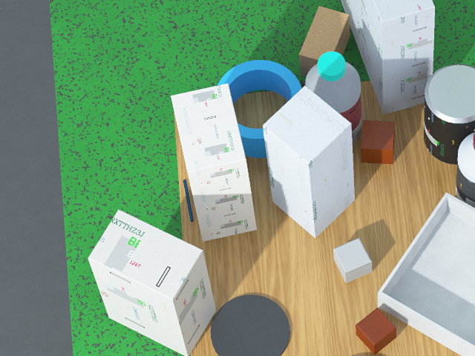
3D distance between the block seen at column 378, row 142 and the cube seen at column 375, row 331: 0.7 feet
estimated depth of the cube seen at column 375, row 331: 6.9 feet
measured distance the box seen at column 153, row 282 to the spot at column 182, row 313: 0.2 feet
the block seen at column 378, row 142 camera distance: 7.2 feet
depth to the box seen at column 153, row 282: 6.5 feet
